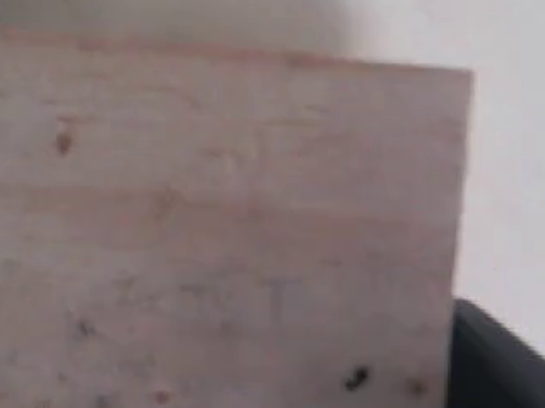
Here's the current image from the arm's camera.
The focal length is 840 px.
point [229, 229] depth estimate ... 101 mm
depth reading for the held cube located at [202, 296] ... 101 mm
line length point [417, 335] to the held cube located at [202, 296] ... 25 mm
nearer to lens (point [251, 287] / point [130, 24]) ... point [251, 287]
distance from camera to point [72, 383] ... 102 mm
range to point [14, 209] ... 102 mm
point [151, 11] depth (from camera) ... 159 mm
